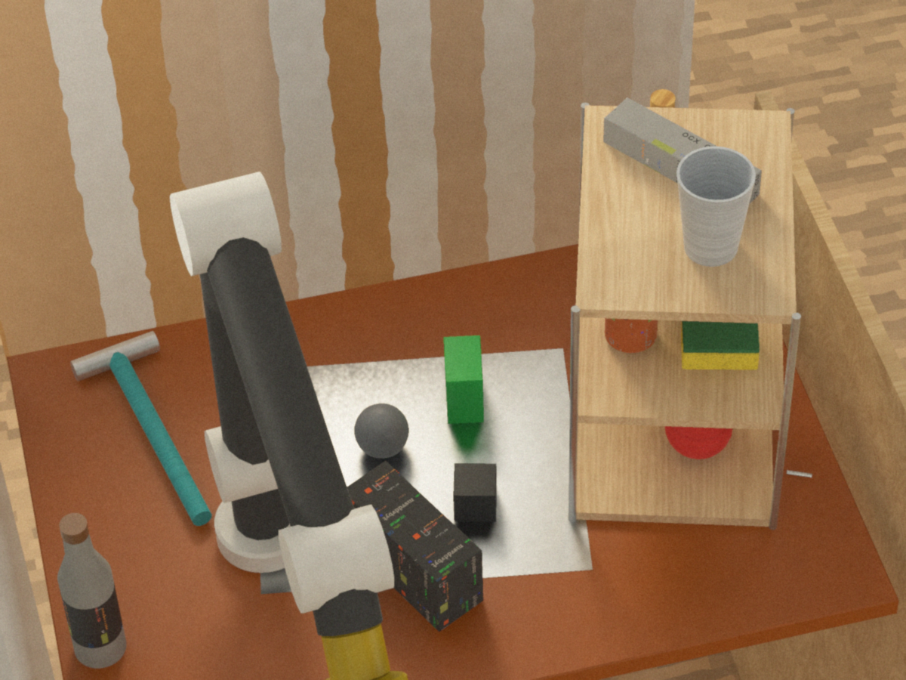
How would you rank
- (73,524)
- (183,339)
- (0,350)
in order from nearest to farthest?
(73,524)
(183,339)
(0,350)

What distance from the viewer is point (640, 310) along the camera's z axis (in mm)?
2785

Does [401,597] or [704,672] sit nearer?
[401,597]

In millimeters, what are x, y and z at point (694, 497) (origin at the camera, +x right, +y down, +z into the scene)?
(287, 187, 3068)

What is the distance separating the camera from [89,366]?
3.216 metres

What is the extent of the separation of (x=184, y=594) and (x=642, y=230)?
68.5cm

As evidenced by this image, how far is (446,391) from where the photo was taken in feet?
10.246

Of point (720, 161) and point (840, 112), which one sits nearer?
point (720, 161)

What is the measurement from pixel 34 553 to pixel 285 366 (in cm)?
170.1

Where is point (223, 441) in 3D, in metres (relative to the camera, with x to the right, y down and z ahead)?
(-0.259, 0.114, 2.911)

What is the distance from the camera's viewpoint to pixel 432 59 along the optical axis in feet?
10.985

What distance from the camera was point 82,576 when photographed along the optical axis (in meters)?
2.829

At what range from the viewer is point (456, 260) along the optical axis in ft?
11.946

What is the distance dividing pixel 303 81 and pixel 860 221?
1.594 metres

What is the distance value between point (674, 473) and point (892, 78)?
6.445 ft

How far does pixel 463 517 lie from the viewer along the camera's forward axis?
10.045ft

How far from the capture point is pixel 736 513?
3.051 metres
